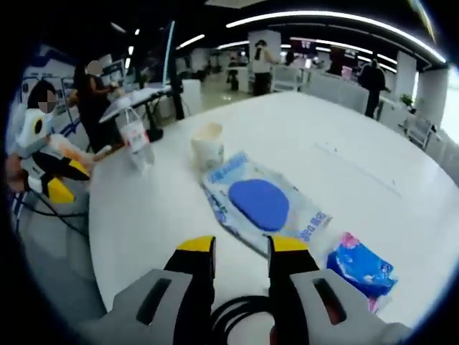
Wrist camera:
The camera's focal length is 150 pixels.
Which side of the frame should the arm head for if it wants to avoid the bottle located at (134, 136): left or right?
right
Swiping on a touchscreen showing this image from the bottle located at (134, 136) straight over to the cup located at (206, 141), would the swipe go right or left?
right
